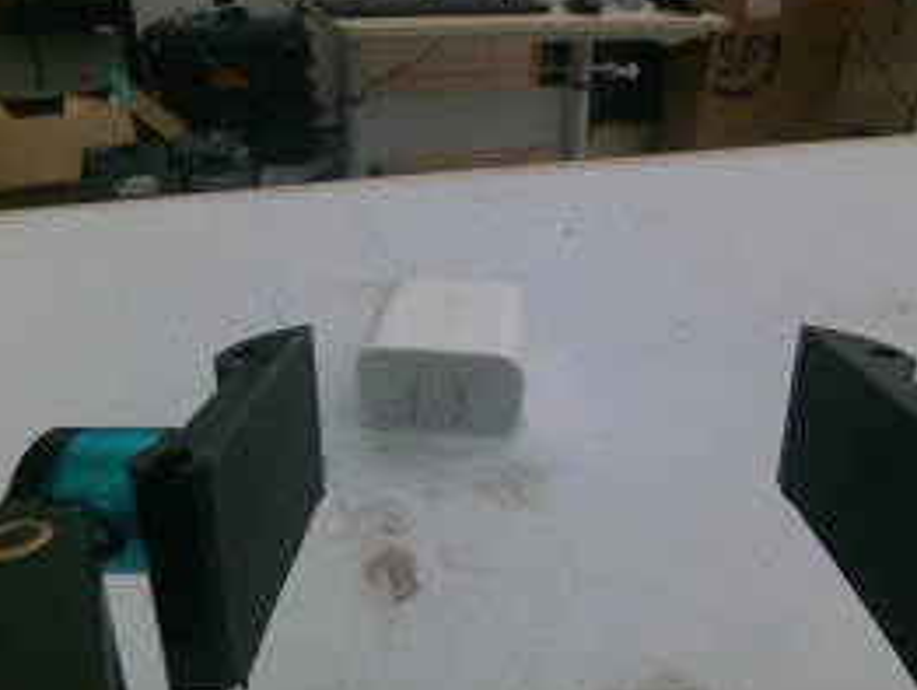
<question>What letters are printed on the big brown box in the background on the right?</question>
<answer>The letters SF</answer>
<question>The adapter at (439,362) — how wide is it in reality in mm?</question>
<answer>44 millimeters</answer>
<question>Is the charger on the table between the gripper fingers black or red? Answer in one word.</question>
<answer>White</answer>
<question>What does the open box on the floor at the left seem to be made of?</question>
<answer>It seems to be made of cardboard.</answer>
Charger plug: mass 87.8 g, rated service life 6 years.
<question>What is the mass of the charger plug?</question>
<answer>The charger plug has a mass of 87.8 g.</answer>
